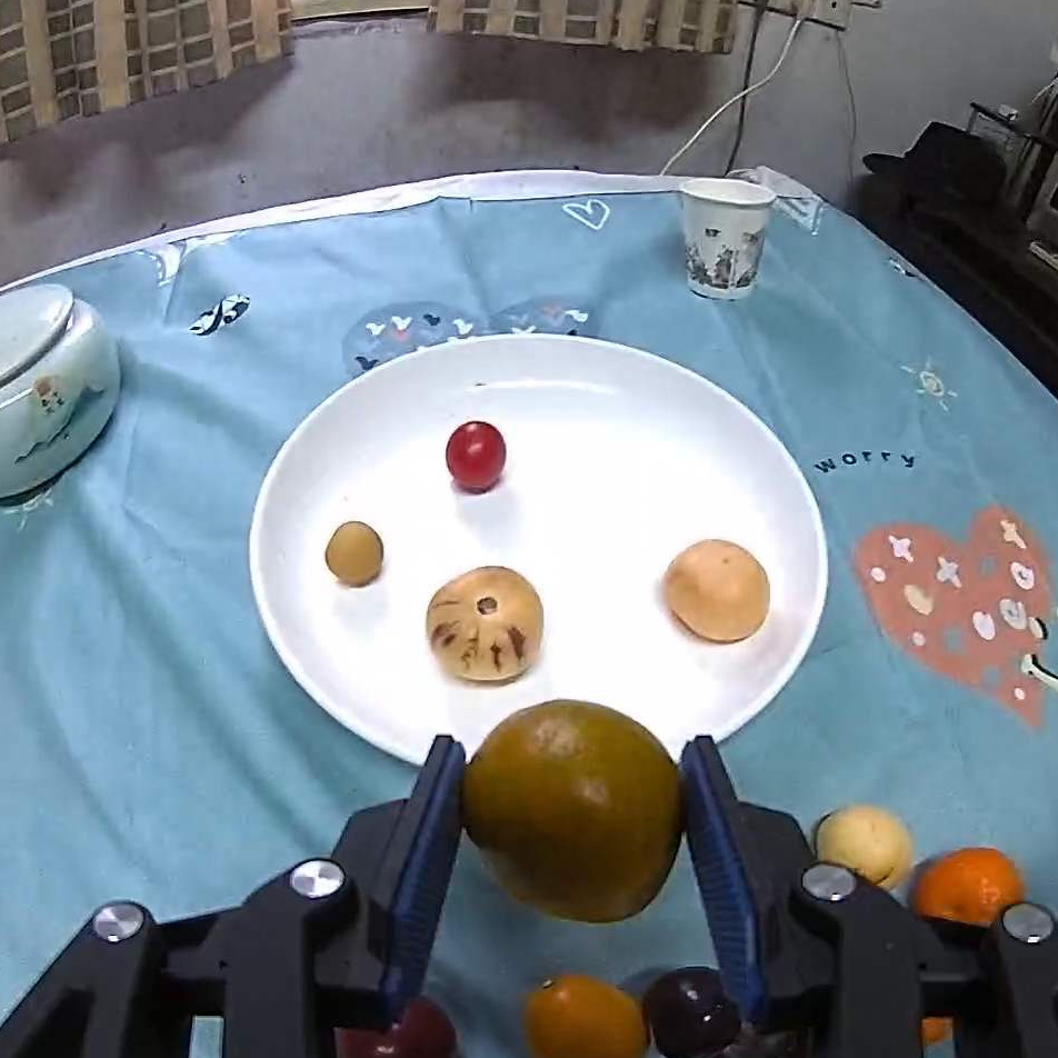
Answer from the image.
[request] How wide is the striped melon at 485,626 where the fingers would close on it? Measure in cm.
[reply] 4.4 centimeters
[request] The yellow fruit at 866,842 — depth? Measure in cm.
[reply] 21.5 centimeters
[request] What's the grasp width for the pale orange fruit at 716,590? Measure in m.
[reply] 0.046 meters
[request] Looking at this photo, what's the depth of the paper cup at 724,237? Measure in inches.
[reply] 17.2 inches
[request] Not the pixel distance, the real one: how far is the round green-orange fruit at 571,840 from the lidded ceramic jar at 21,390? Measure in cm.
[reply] 36.0 centimeters
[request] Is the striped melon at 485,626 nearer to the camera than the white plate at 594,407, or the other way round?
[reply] the striped melon
